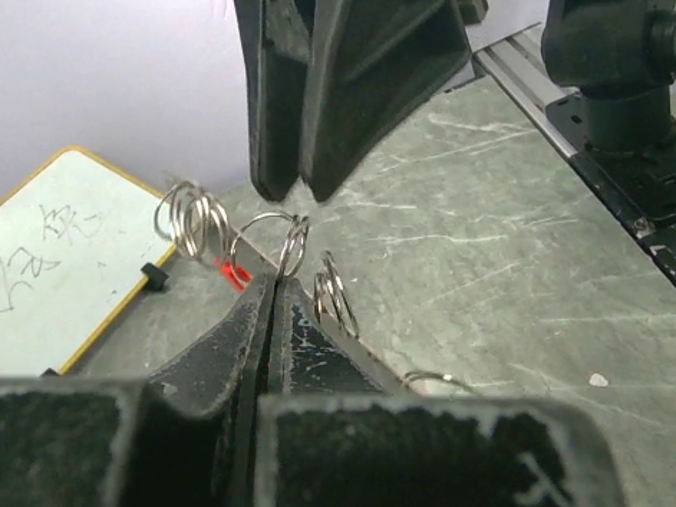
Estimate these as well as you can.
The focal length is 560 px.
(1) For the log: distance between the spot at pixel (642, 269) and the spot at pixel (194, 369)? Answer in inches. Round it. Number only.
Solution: 15
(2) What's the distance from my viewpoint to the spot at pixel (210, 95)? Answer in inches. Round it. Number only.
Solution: 28
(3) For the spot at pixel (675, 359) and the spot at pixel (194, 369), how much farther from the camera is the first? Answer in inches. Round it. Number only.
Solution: 10
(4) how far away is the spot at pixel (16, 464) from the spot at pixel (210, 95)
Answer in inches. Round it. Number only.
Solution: 29
